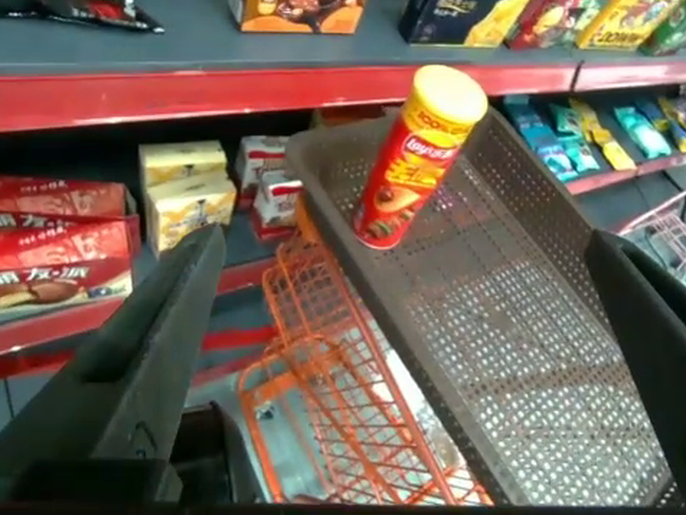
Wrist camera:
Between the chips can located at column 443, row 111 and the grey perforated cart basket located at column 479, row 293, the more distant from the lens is the grey perforated cart basket.
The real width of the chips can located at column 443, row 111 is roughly 6.5 centimeters.
